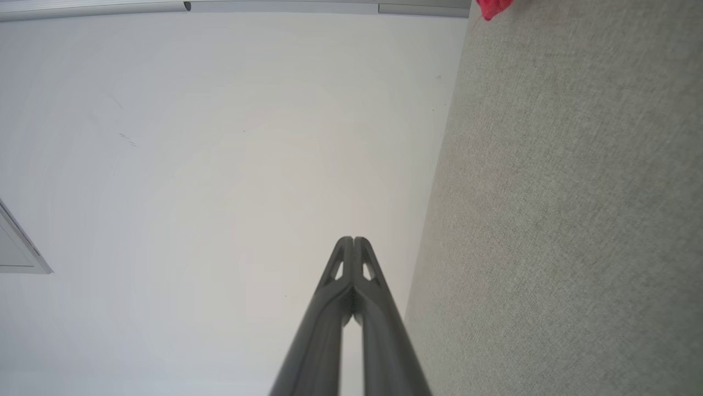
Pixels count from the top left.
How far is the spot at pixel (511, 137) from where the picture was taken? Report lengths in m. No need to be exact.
0.20 m
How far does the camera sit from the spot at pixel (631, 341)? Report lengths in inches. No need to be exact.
5 in
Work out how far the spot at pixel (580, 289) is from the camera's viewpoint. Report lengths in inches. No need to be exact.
6 in
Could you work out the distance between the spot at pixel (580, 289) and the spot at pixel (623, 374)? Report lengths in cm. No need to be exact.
4 cm
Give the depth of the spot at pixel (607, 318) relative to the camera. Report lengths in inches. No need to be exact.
5 in
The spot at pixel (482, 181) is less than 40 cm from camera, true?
yes
